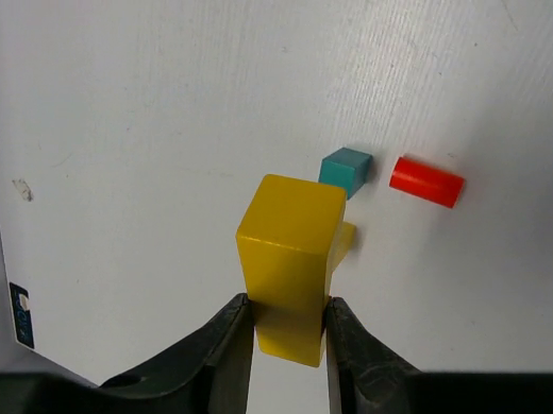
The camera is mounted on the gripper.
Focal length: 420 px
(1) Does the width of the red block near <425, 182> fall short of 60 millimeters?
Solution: Yes
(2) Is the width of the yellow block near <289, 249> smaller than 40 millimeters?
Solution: Yes
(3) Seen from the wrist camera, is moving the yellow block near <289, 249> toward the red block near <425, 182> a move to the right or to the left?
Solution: Right
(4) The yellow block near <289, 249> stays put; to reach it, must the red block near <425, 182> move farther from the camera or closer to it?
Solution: Closer
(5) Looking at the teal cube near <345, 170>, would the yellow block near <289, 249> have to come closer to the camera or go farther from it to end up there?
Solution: Farther
